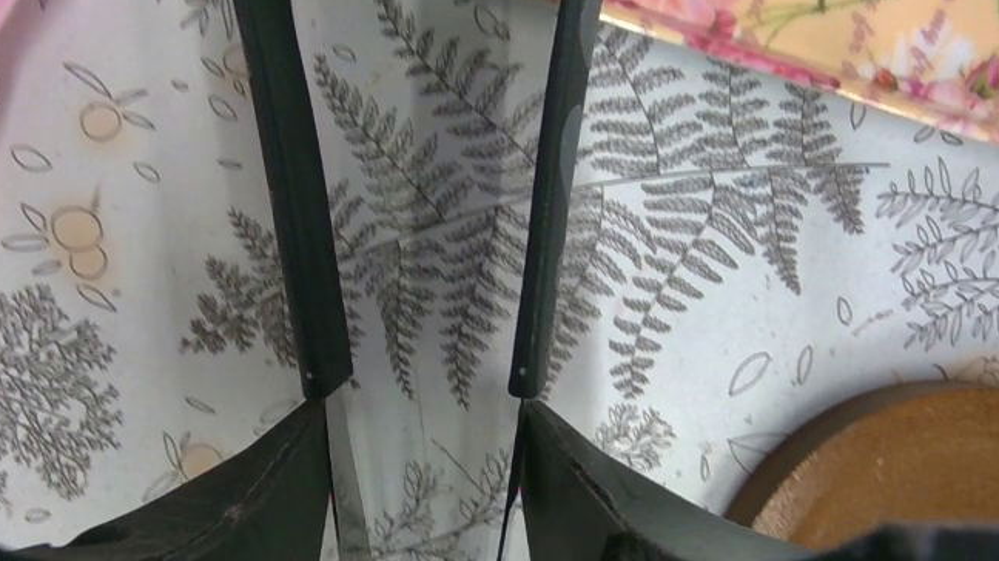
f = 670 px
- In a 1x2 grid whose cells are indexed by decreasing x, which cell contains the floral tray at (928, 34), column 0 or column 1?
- Column 0
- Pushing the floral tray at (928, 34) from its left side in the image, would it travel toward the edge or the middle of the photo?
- The edge
